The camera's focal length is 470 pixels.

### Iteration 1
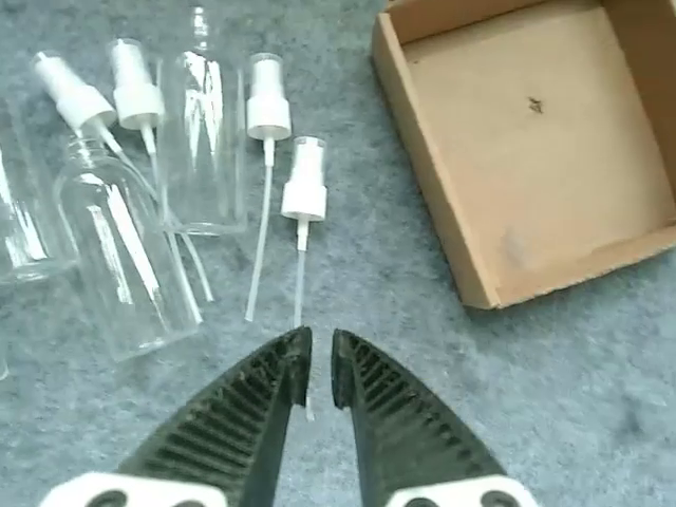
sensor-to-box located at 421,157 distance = 24.2 centimeters

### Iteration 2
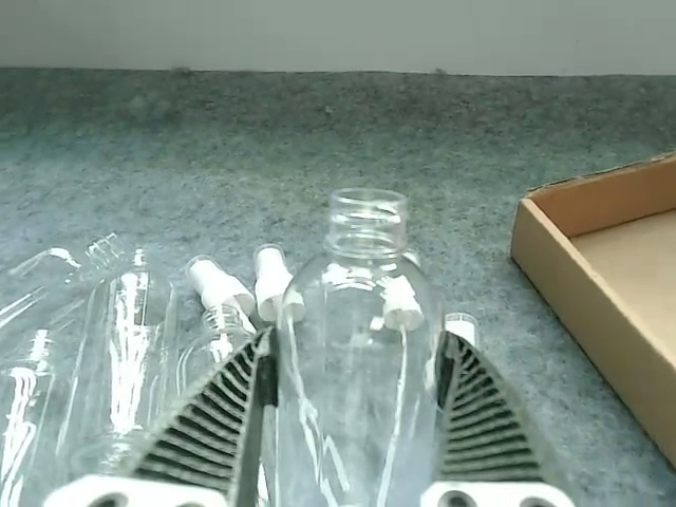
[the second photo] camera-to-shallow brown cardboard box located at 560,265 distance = 22.0 centimeters
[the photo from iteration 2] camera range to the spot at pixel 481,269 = 26.1 centimeters

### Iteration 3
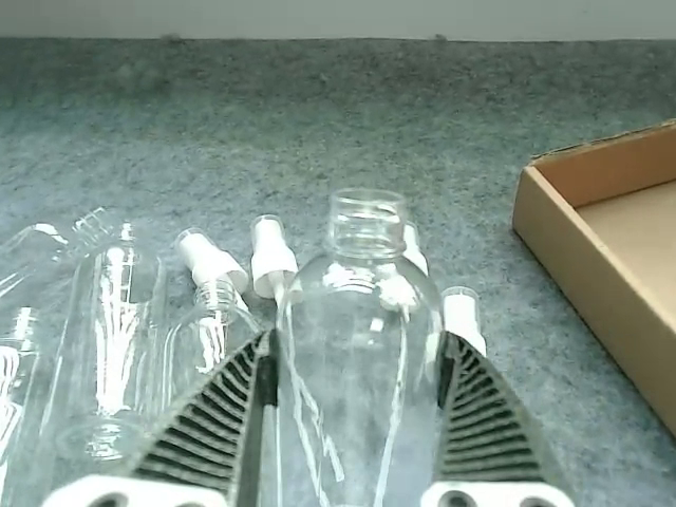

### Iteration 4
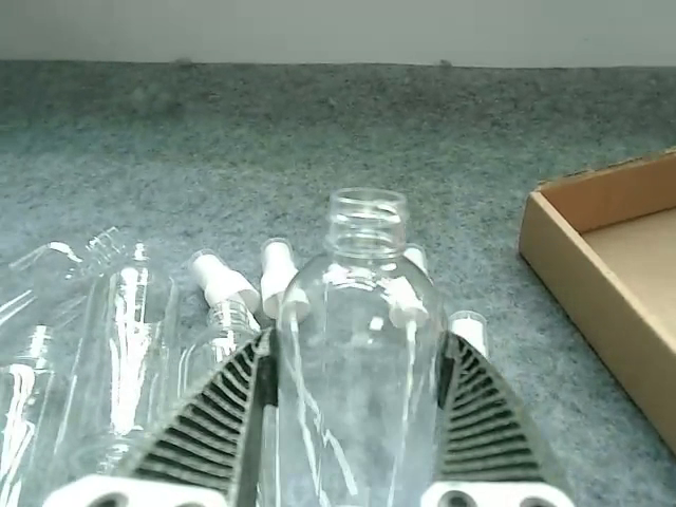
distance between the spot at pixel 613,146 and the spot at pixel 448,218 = 13.3 centimeters
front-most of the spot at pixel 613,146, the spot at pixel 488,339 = the spot at pixel 488,339
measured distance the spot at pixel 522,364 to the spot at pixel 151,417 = 16.5 centimeters

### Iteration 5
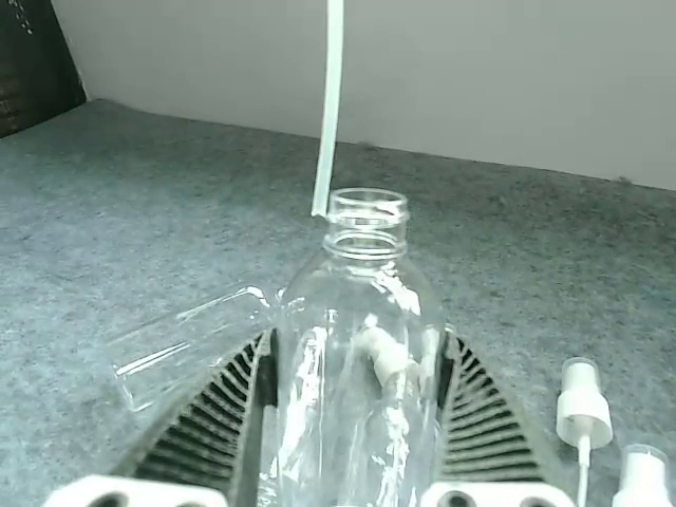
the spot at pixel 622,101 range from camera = 38.2 centimeters
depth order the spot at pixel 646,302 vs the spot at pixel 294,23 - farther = the spot at pixel 294,23
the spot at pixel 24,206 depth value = 45.1 centimeters
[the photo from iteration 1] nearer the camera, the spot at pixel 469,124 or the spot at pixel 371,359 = the spot at pixel 371,359

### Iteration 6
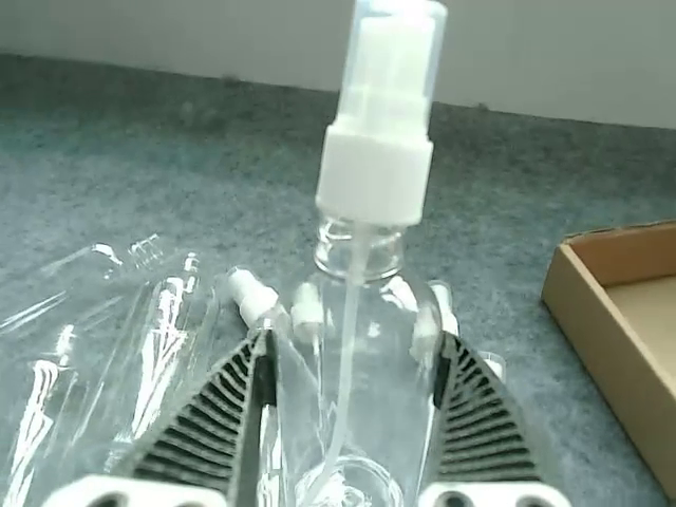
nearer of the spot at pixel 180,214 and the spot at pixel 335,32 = the spot at pixel 180,214
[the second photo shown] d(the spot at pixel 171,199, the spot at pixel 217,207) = 3.6 centimeters
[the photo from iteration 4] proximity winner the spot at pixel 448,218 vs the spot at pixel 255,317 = the spot at pixel 255,317
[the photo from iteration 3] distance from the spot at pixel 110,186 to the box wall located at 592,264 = 28.1 centimeters
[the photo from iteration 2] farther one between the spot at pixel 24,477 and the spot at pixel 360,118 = the spot at pixel 360,118
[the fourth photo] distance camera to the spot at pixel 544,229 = 22.8 centimeters
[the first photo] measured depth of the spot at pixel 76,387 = 24.6 centimeters
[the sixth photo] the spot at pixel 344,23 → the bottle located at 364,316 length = 38.3 centimeters
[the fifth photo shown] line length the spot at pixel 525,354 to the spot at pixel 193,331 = 19.8 centimeters
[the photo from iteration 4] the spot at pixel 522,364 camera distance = 21.4 centimeters
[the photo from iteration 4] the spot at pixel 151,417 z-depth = 20.9 centimeters
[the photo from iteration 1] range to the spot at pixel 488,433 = 26.1 centimeters
